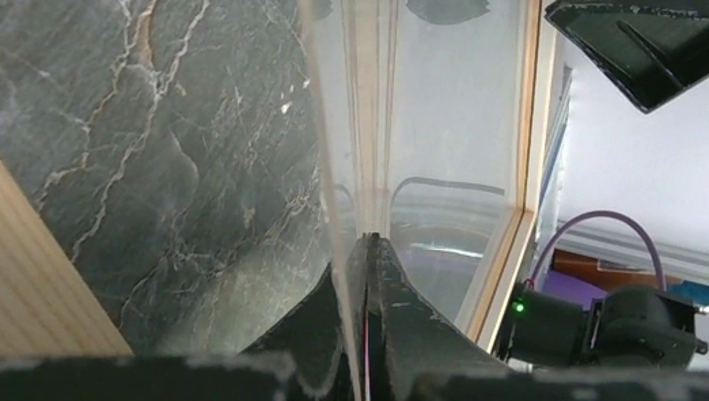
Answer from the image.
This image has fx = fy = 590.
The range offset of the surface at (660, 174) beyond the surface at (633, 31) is 0.433 metres.
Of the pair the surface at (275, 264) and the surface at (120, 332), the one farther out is the surface at (275, 264).
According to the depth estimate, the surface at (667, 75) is 0.305 metres from the camera.
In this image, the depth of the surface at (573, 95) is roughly 0.696 metres.
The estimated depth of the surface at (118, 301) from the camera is 0.102 metres.
